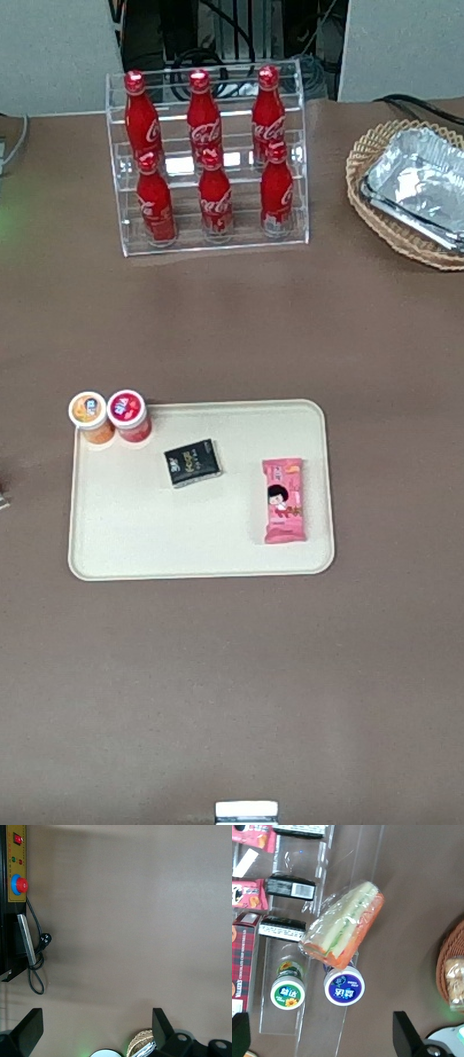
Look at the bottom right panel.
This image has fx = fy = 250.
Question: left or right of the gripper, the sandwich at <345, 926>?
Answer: Right.

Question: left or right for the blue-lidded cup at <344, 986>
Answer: Right.

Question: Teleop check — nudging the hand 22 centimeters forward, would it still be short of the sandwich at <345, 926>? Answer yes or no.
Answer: No.

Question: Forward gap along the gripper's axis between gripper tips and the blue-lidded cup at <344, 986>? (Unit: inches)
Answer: ~6.6 inches.

